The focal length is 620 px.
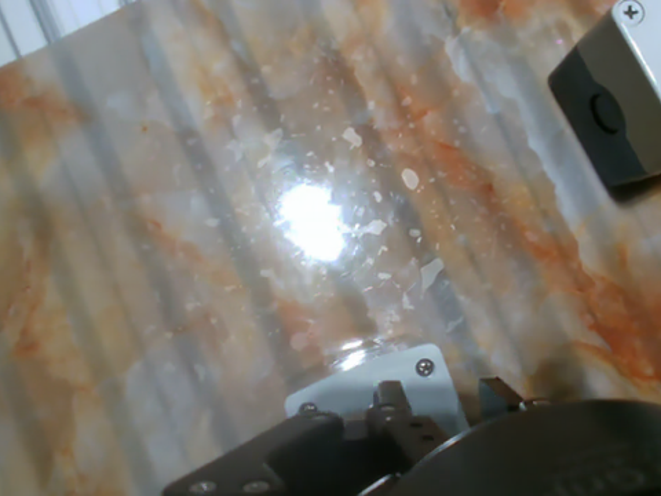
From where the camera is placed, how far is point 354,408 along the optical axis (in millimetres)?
232

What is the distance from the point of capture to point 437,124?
343mm

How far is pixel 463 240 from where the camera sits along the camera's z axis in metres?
0.337

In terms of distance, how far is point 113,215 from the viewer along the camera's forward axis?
0.338 m

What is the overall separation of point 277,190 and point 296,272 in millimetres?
46

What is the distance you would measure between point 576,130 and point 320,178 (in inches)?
5.58

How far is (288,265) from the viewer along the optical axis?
13.22 inches

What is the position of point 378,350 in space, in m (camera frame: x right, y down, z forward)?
(0.025, 0.055, 0.332)

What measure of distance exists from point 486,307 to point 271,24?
0.196m

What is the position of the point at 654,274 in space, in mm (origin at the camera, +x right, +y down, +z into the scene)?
(175, 15, 336)

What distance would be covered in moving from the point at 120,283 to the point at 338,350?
0.122 m

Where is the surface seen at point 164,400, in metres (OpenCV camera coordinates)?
(-0.087, 0.080, 0.329)

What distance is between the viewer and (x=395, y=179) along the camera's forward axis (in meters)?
0.340

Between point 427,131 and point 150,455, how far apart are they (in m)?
0.227

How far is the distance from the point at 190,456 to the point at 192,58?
8.44 inches

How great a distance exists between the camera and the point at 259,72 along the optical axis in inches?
13.59

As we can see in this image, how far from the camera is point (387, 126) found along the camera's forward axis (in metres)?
0.343

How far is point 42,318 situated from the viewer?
1.093ft
